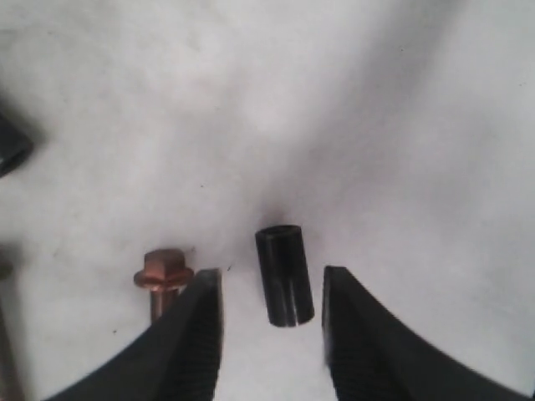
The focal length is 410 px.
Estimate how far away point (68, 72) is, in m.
0.134
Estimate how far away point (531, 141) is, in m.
0.175
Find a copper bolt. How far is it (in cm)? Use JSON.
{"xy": [165, 276], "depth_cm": 13.3}
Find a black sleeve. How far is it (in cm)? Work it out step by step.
Location: (284, 278)
Opposite edges: (276, 225), (293, 326)
Apparent size = √((293 - 276)² + (326 - 225)²) = 102 px
True size ≈ 3.5 cm
Depth = focal length · true size / apparent size = 410 · 3.5 / 102 = 14.1 cm
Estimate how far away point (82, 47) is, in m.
0.135
